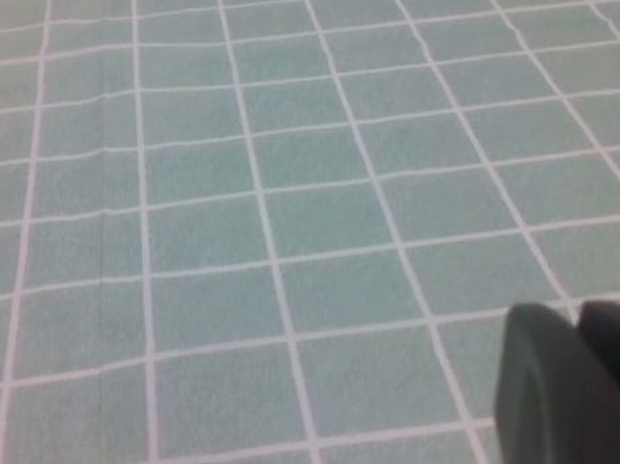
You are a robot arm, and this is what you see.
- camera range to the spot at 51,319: 29 cm
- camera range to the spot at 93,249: 32 cm
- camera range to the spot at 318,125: 38 cm
